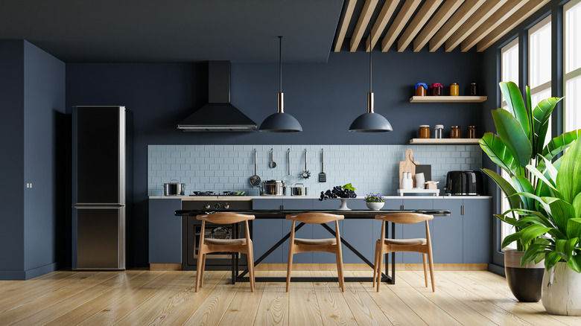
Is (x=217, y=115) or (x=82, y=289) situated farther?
(x=217, y=115)

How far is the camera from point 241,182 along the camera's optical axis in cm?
672

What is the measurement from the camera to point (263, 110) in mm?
6766

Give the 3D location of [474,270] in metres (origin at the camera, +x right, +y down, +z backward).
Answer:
(2.36, 1.38, -6.14)

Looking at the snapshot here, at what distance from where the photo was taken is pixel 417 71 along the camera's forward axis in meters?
6.74

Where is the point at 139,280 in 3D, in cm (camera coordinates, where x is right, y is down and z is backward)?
(-170, 133, -540)

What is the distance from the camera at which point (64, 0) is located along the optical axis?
4.32 m

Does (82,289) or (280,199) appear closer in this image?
(82,289)

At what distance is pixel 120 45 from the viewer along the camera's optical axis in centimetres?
576

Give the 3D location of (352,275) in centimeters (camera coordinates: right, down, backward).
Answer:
(74, 134, -569)

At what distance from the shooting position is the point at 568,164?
379 centimetres

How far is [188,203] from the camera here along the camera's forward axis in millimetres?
6207

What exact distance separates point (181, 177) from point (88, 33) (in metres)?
2.27

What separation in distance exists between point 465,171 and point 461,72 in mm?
1450

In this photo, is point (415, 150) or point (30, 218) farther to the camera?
point (415, 150)

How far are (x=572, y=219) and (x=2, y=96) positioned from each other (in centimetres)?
590

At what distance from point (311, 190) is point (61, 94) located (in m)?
3.67

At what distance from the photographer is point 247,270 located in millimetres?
5215

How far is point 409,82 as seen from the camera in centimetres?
674

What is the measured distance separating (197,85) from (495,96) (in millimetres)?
3987

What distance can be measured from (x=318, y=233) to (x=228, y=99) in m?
2.18
